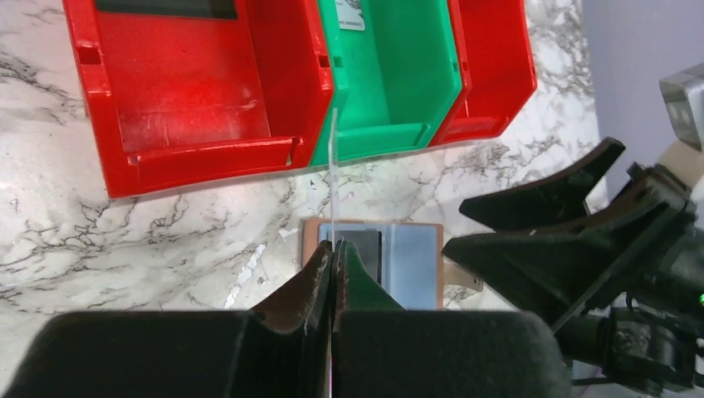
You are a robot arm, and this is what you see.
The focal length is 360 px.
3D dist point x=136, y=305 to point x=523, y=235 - 9.3 in
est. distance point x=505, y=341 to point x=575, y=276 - 8.3 in
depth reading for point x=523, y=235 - 8.4 in
